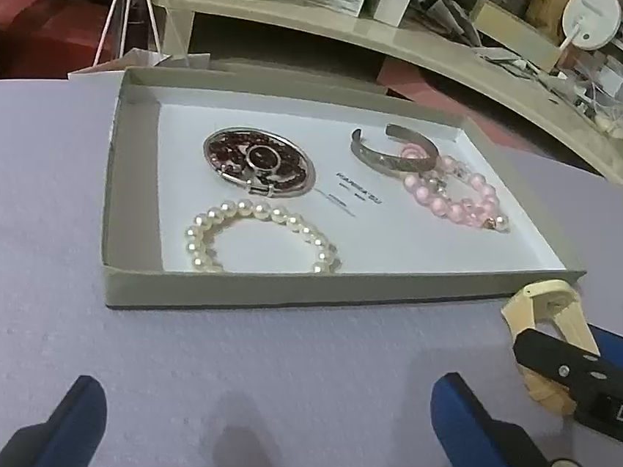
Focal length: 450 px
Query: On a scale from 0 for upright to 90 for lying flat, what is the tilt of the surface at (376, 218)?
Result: About 88°.
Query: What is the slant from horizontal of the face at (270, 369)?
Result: About 0°.
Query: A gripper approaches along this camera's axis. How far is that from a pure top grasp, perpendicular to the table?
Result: About 50°.
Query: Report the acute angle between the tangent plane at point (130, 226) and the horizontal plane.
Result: About 6°.
